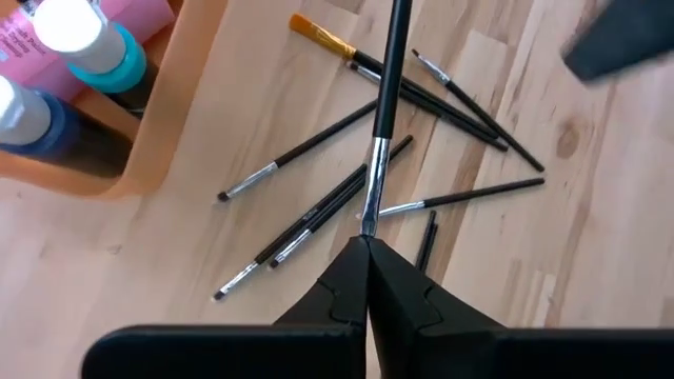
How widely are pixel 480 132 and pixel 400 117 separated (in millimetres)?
64

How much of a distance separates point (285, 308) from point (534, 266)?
19.4 centimetres

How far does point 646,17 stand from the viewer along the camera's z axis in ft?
0.26

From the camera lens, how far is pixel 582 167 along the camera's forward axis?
0.28 meters

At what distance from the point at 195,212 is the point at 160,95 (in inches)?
3.31

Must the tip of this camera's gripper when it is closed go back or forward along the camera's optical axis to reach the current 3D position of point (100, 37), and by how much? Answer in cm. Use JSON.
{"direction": "forward", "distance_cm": 3.6}

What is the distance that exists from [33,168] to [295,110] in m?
0.17

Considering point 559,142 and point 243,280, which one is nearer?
point 243,280

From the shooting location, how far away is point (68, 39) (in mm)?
141

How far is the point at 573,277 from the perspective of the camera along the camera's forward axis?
26.9cm

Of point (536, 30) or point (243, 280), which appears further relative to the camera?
point (536, 30)

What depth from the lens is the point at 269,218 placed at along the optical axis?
0.24 metres

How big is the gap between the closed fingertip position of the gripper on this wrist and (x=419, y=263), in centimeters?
15.4

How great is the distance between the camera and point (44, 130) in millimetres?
154

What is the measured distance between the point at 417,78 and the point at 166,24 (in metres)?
0.18

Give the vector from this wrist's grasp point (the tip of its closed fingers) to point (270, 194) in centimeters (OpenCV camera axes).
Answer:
(-6.0, -1.8, 13.6)

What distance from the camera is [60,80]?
0.20 meters

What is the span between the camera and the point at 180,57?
0.657 feet

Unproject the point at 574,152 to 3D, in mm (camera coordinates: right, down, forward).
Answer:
(194, -33, 279)

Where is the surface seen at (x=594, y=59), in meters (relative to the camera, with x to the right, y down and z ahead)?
(0.065, -0.034, 0.086)

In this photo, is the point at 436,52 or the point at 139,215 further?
the point at 436,52

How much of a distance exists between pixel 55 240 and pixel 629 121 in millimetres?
451

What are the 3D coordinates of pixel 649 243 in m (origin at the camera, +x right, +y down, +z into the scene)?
(0.257, 0.043, 0.280)

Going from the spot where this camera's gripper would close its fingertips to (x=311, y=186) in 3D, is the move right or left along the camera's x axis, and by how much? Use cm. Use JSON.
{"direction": "left", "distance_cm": 3.1}

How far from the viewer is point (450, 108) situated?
26.4 cm
